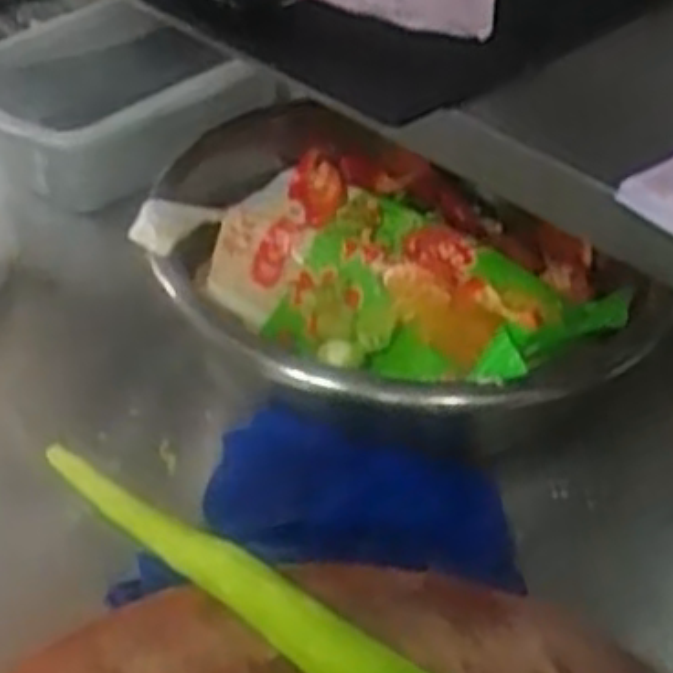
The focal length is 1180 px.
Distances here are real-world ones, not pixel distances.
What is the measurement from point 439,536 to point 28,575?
10.80 inches

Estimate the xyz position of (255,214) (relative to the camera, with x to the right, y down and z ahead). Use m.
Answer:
(-0.063, -0.094, 0.906)

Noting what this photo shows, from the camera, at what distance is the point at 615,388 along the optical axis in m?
0.873

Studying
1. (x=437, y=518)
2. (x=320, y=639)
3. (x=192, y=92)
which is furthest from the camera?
(x=192, y=92)

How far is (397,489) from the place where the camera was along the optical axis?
0.794 m

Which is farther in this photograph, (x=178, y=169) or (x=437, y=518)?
(x=178, y=169)

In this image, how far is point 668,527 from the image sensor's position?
34.39 inches

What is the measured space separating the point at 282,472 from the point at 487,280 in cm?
22.7

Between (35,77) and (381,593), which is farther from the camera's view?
(35,77)

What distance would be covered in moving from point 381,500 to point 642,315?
0.222 m

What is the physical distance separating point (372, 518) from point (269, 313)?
0.171 m

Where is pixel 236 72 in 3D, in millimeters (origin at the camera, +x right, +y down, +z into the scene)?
(-95, -251, 1115)

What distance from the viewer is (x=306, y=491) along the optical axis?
0.794m

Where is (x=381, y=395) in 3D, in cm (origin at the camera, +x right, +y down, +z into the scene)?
(2.8, 3.7, 74.4)

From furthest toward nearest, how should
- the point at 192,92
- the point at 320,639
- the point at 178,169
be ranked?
the point at 192,92 → the point at 178,169 → the point at 320,639

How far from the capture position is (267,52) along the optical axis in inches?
30.20

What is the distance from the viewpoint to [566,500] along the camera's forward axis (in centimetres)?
86.9

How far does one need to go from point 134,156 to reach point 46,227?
0.357 feet

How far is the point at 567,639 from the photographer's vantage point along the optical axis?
0.651m

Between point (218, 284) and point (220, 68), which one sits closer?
point (218, 284)

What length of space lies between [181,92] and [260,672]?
0.615 metres

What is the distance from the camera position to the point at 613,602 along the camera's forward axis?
87.4 centimetres

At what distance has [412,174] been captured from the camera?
101.0 cm
